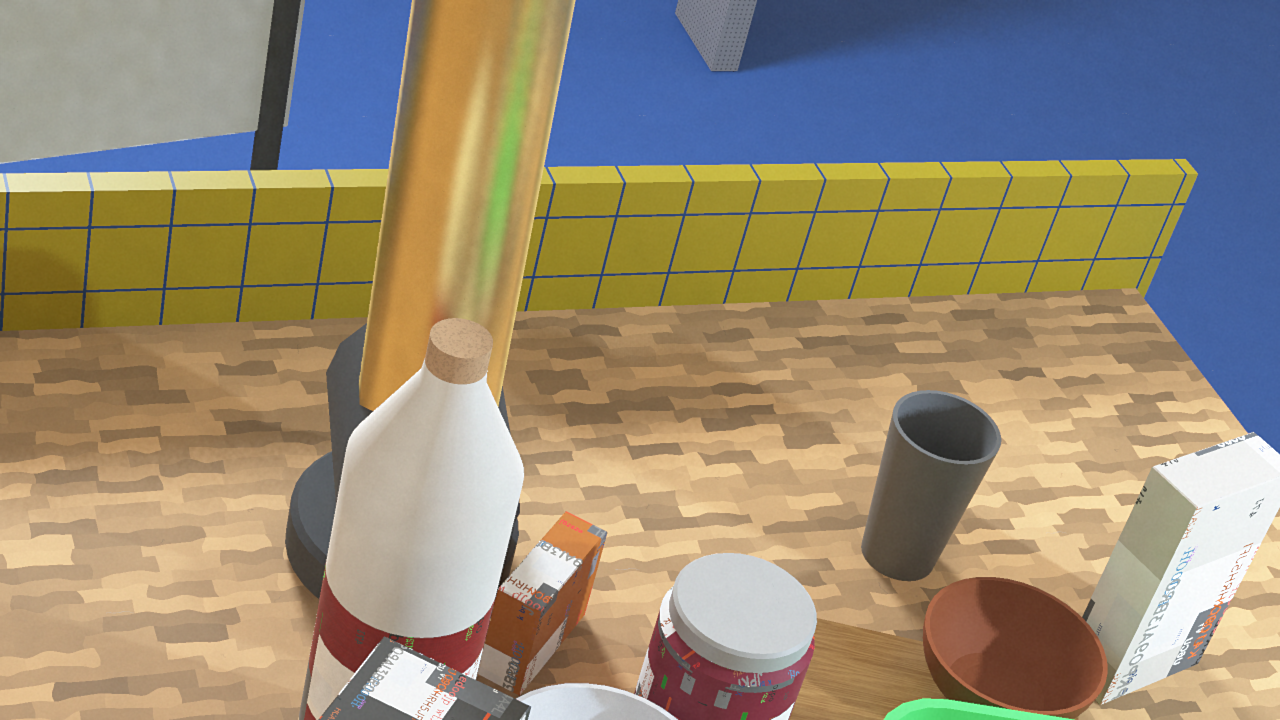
The distance from the cup near 926,481 to the bottle near 419,521 is 0.4 m.
Measured in 3D, the distance from the jar near 730,641 to the box near 1182,560 is 0.3 m.
In camera coordinates, the cup near 926,481 has a depth of 1.4 m.
The camera is separated from pixel 246,687 by 1.3 m.
